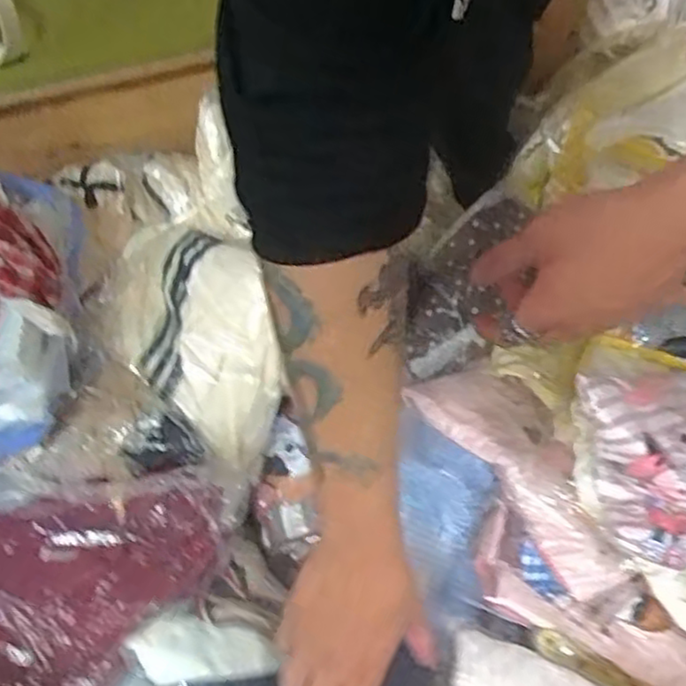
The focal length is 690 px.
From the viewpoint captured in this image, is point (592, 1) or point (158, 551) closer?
point (158, 551)

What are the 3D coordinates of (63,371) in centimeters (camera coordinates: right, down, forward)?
(-23.9, 2.4, 57.7)

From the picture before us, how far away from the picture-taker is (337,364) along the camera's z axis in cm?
37.7

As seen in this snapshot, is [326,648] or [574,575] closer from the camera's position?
[326,648]

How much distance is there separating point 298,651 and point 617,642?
0.267 metres

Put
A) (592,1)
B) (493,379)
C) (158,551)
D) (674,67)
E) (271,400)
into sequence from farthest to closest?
(592,1) > (674,67) > (493,379) > (271,400) > (158,551)

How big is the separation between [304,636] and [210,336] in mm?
277

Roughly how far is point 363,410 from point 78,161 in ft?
1.703

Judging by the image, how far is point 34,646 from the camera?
464mm

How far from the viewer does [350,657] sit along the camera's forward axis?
1.467 ft

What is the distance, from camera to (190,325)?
0.637 metres

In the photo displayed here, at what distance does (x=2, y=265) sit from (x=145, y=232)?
0.191 meters

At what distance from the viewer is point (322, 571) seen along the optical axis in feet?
1.501

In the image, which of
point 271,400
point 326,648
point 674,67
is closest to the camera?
point 326,648

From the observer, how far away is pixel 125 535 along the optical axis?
1.770 ft

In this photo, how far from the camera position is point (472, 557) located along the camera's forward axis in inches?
24.16

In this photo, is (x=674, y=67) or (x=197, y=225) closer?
(x=197, y=225)

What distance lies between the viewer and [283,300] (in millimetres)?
368

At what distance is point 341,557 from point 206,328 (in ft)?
0.874

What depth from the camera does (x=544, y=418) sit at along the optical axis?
65.5 cm

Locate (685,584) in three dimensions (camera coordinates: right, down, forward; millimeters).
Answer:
(273, 194, 563)

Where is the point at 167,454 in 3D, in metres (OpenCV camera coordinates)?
(-0.152, 0.097, 0.588)

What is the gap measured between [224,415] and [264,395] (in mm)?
41
